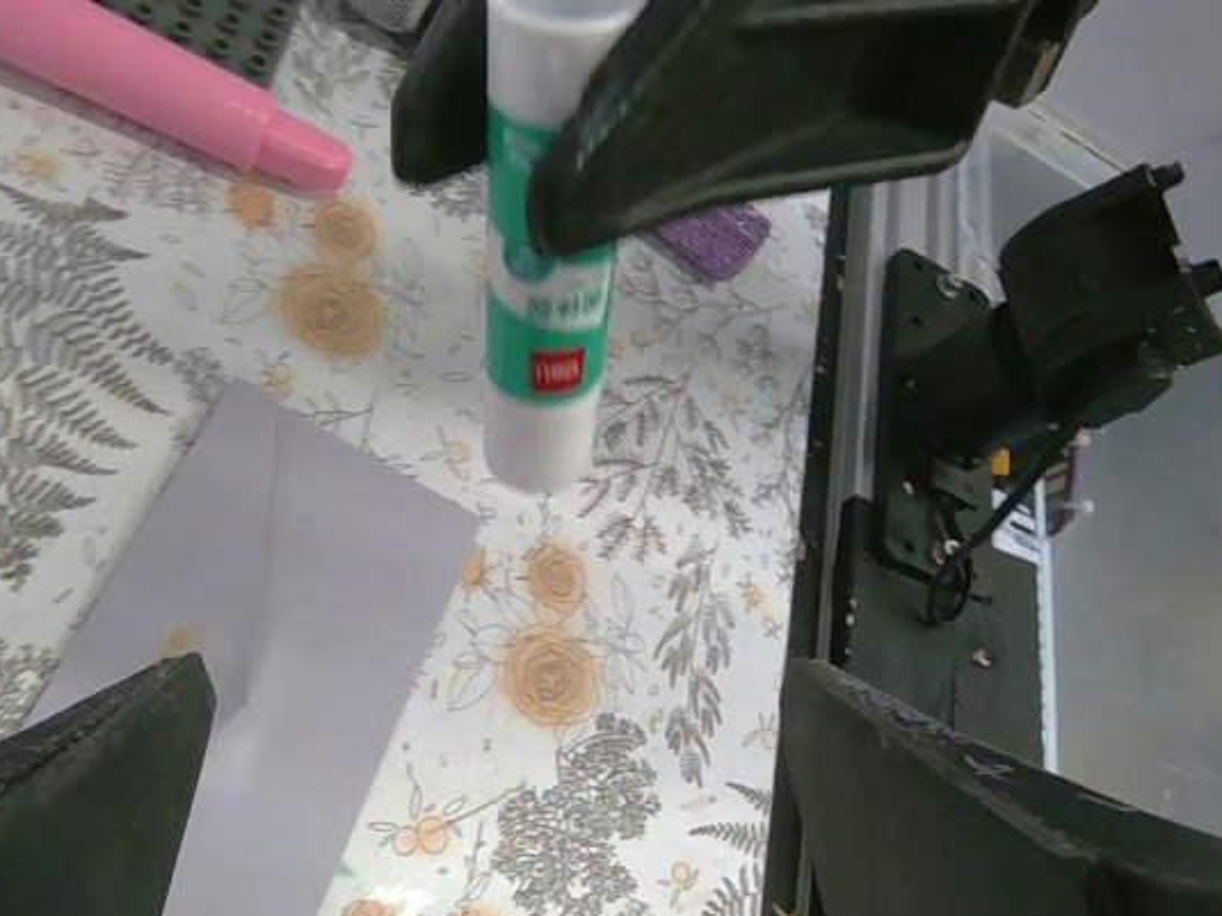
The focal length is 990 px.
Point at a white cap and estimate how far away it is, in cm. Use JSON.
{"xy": [535, 435], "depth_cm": 15.8}
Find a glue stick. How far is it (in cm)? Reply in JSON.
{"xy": [549, 295], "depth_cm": 13.6}
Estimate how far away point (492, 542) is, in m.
0.39
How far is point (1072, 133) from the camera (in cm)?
68.5
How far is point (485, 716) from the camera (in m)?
0.37
